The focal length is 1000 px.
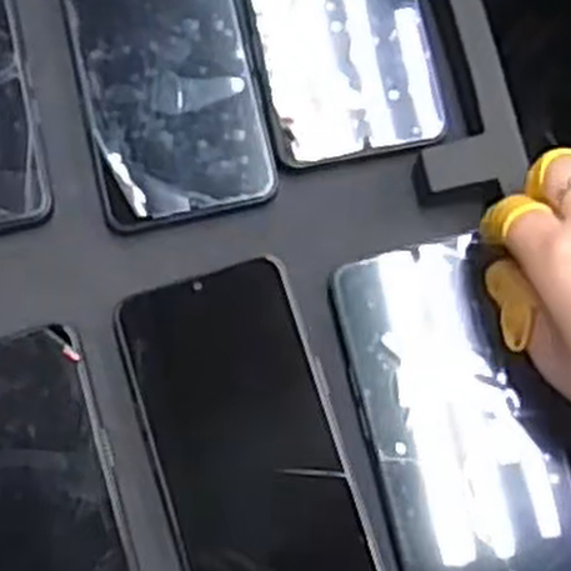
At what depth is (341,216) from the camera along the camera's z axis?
1.456 feet

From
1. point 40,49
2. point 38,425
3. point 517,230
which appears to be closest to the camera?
point 517,230

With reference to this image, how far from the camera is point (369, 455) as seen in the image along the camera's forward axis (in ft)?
1.350

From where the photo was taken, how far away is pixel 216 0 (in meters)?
0.446

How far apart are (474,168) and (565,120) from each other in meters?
0.160

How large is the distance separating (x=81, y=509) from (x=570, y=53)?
345 millimetres

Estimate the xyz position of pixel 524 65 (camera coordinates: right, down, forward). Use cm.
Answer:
(14.1, -13.0, 59.1)

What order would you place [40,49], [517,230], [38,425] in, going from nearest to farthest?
[517,230]
[38,425]
[40,49]

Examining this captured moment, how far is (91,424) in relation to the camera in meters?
0.407

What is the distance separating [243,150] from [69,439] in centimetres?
14.4

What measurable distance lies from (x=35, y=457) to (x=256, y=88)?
18.6 centimetres

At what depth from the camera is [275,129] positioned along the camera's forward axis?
17.48 inches

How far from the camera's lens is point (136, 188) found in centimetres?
42.7

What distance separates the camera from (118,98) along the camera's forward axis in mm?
438

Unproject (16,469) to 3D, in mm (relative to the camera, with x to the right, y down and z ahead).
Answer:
(-109, 74, 404)

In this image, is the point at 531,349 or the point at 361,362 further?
the point at 361,362

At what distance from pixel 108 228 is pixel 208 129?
0.203ft

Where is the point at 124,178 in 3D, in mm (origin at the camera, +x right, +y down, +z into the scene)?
(-70, -46, 429)

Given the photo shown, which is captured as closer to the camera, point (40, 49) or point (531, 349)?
point (531, 349)

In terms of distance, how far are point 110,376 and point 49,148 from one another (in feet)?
0.346

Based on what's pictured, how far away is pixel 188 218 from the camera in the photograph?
1.420ft

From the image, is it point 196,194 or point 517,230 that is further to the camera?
point 196,194

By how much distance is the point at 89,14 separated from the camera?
0.444 m
